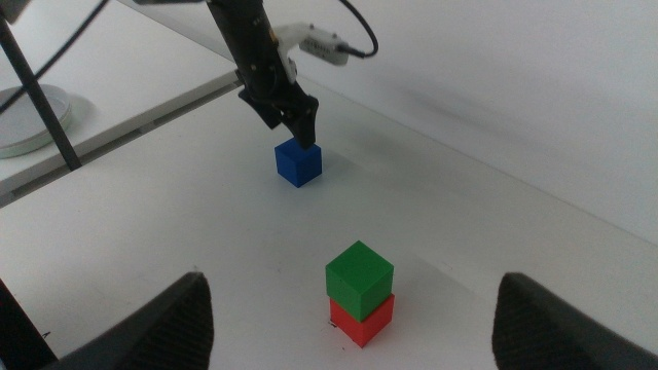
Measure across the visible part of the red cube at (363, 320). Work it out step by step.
True size ≈ 6.3 cm
Edge pixels: (334, 323), (390, 319)
Size in pixels = √((390 − 334)² + (323 − 319)²) = 56 px
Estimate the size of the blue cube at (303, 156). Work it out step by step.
True size ≈ 7.6 cm
Edge pixels: (278, 173), (319, 147)
Size in pixels = √((319 − 278)² + (173 − 147)²) = 49 px
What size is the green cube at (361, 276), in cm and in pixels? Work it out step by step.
True size ≈ 6.7 cm
Edge pixels: (336, 302), (381, 257)
Size in pixels = √((381 − 336)² + (302 − 257)²) = 64 px
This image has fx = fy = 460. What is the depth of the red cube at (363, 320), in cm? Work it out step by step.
Depth = focal length × true size ÷ size in pixels = 460 × 6.3 ÷ 56 = 51.8 cm
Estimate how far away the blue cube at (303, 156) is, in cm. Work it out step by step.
Depth = focal length × true size ÷ size in pixels = 460 × 7.6 ÷ 49 = 71.3 cm
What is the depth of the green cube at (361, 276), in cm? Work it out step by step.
Depth = focal length × true size ÷ size in pixels = 460 × 6.7 ÷ 64 = 48.2 cm
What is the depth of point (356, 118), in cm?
82.5
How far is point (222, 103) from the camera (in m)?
0.864
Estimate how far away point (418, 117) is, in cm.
77.6
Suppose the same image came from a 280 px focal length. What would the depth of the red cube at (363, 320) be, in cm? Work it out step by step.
Depth = focal length × true size ÷ size in pixels = 280 × 6.3 ÷ 56 = 31.5 cm
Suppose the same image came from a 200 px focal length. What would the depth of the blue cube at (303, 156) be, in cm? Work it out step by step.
Depth = focal length × true size ÷ size in pixels = 200 × 7.6 ÷ 49 = 31.0 cm
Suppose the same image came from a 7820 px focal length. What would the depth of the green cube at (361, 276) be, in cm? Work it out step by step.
Depth = focal length × true size ÷ size in pixels = 7820 × 6.7 ÷ 64 = 818.7 cm
